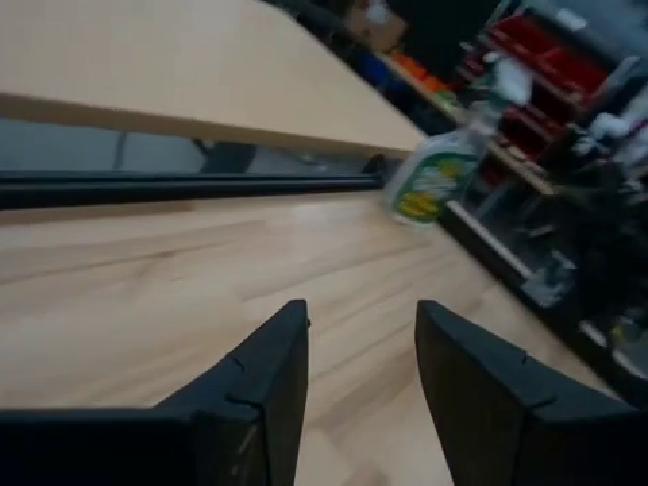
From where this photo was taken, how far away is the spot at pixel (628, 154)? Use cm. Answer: 233.9 cm
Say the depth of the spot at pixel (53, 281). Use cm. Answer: 30.3 cm
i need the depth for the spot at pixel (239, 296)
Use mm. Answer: 392 mm
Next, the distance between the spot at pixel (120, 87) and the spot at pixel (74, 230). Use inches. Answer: 8.2 in
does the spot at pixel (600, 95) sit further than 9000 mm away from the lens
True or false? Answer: false
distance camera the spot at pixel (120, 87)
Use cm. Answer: 47.8 cm
